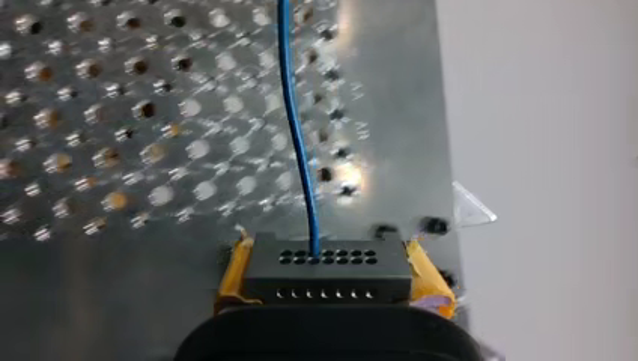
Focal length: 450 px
camera to the black connector at x=327, y=263 distance pls
A: 0.056 m
B: 0.243 m
C: 0.509 m
D: 0.116 m
D
camera to the point at x=391, y=229 distance pls
A: 0.468 m
B: 0.242 m
B
camera to the perforated table at x=113, y=113 distance pls
A: 0.113 m
B: 0.204 m
C: 0.035 m
D: 0.063 m
B
camera to the point at x=253, y=51 distance pls
A: 0.217 m
B: 0.309 m
A
camera to the point at x=3, y=223 distance pls
A: 0.424 m
B: 0.289 m
C: 0.134 m
D: 0.197 m
D
camera to the point at x=72, y=42 distance pls
A: 0.047 m
B: 0.198 m
C: 0.097 m
B
ok so the point at x=593, y=176 and the point at x=432, y=91, which one is further away from the camera in this shot
A: the point at x=432, y=91
B: the point at x=593, y=176
B
Does the point at x=39, y=38 fall at a range of less than 0.1 m from the camera?
A: No
B: Yes
A
